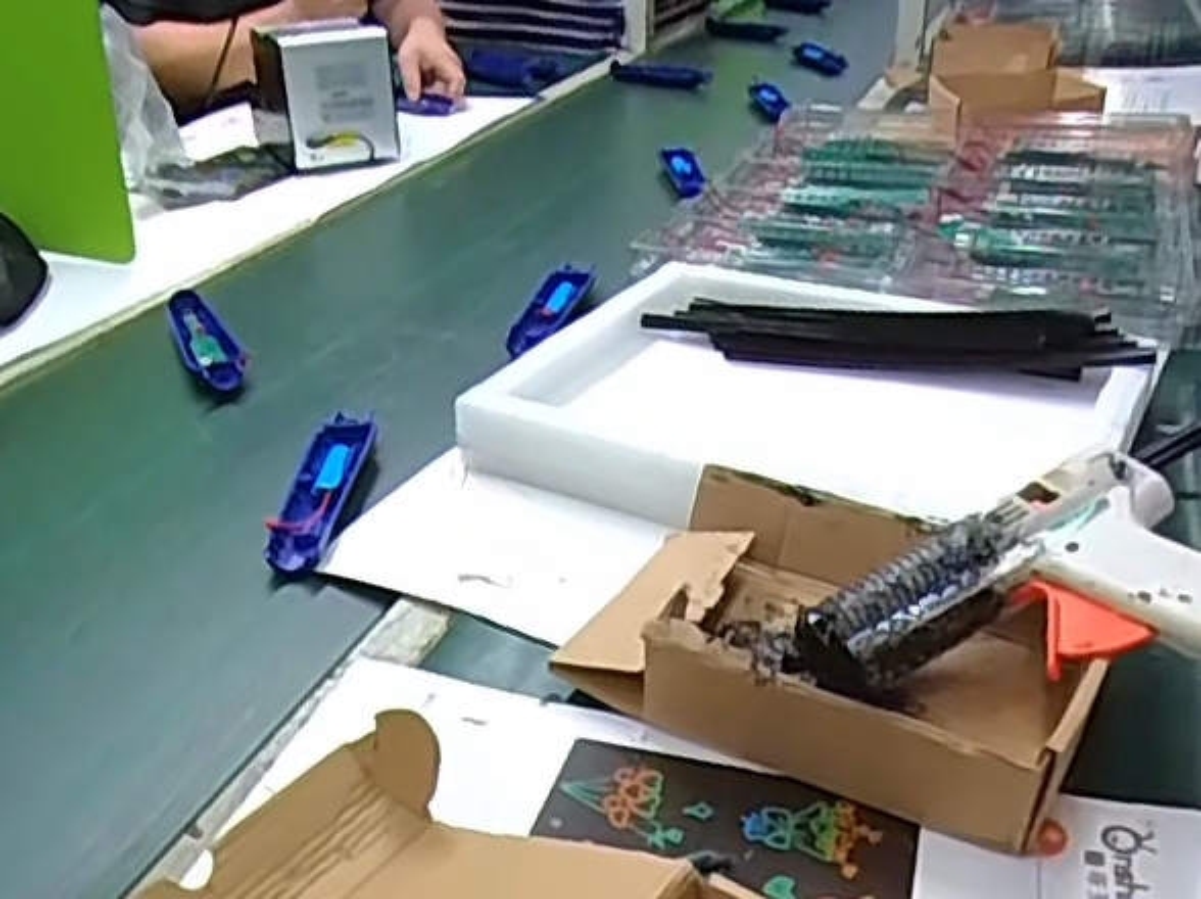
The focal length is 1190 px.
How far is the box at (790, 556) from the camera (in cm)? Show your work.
Edges: (631, 580), (1080, 742)
Physical size: about 21.7 cm
Size in pixels = sqrt((1080 - 631)^2 + (742 - 580)^2) = 477 px
Depth = focal length * physical size / size in pixels = 1190 * 21.7 / 477 = 54.1 cm
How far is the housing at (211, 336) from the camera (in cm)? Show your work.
Edges: (169, 298), (241, 389)
Physical size: about 8.7 cm
Size in pixels = sqrt((241 - 169)^2 + (389 - 298)^2) = 116 px
Depth = focal length * physical size / size in pixels = 1190 * 8.7 / 116 = 89.2 cm
